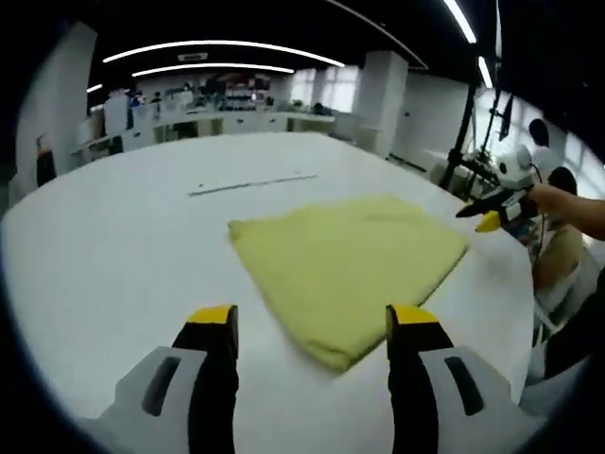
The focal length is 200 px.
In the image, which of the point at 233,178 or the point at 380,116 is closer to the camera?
the point at 233,178

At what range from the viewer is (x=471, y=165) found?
22.93 inches

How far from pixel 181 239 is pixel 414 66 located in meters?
5.629

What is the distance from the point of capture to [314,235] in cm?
26.4

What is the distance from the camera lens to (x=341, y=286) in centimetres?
19.7

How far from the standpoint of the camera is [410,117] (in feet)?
13.170

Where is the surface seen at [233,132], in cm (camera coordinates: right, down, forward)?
(-86.5, -98.8, 195.9)

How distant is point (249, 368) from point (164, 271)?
139 millimetres

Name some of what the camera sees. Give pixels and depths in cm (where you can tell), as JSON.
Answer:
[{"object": "folded yellow garment", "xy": [347, 257], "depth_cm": 23.6}, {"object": "white table", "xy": [113, 236]}, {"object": "seated person", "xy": [558, 236]}]

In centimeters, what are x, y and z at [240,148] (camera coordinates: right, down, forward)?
(-23.6, -24.8, 61.5)

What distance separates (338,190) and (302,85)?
687.9 centimetres

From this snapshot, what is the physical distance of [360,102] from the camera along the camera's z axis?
13.079 feet

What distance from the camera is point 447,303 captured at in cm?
19.0

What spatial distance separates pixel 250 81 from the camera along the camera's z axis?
195.00 inches

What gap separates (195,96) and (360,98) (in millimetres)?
4680

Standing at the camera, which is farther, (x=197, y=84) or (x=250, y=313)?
(x=197, y=84)

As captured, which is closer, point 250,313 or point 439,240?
point 250,313

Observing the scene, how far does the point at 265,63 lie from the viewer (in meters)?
4.786
